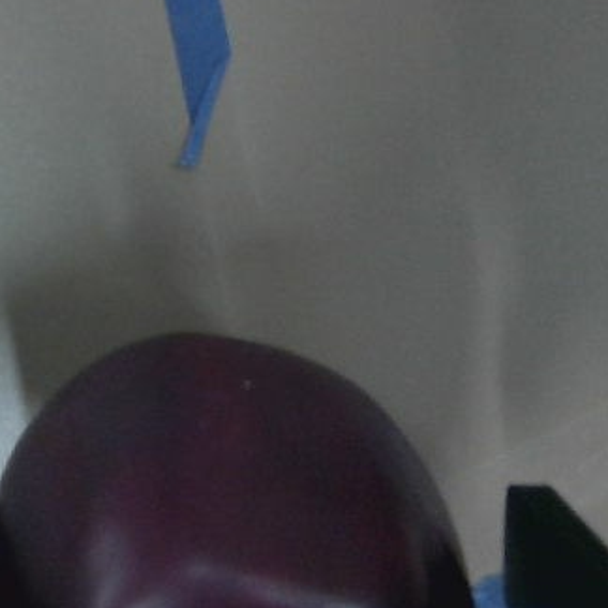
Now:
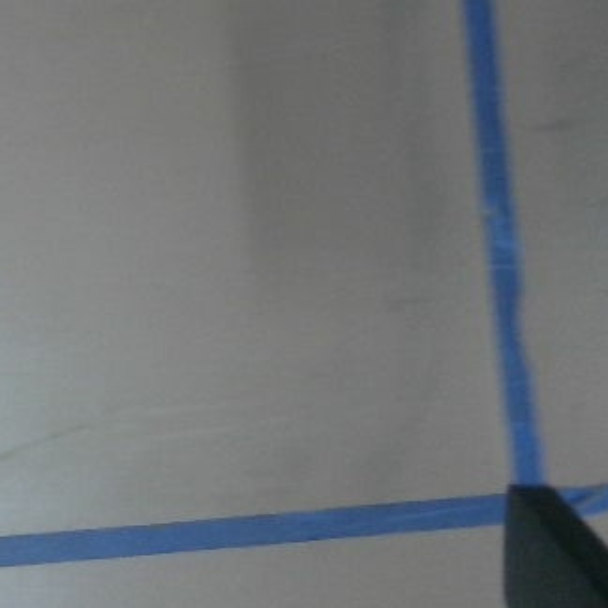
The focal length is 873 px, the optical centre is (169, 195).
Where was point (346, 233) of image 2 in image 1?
out of view
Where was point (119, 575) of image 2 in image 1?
out of view
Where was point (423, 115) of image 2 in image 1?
out of view
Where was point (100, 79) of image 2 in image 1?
out of view
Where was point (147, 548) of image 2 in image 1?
out of view
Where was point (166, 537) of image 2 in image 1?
out of view
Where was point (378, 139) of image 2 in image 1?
out of view
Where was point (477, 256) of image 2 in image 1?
out of view
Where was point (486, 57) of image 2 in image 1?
out of view
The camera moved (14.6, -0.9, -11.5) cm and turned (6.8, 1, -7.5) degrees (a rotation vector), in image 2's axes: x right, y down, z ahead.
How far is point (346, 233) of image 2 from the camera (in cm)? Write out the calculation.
Same point in image 1: out of view, so can't triangulate
Depth ≈ 27.5 cm
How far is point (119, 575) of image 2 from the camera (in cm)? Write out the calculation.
Same point in image 1: out of view, so can't triangulate
Depth ≈ 28.0 cm
